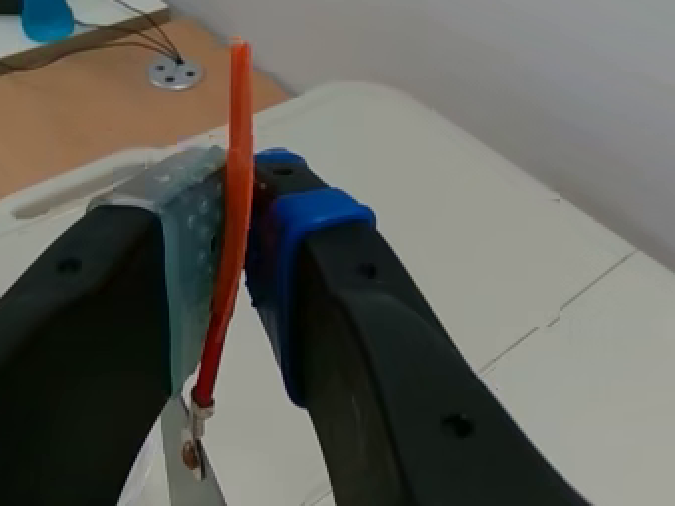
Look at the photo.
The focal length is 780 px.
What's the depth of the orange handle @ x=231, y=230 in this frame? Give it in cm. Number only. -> 12
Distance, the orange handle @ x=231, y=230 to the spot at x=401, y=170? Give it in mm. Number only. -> 470
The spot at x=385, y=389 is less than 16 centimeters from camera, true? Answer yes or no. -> Yes.
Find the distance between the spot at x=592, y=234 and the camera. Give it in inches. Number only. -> 22
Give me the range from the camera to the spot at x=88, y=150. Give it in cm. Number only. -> 89
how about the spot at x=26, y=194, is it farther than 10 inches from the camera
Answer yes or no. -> Yes.
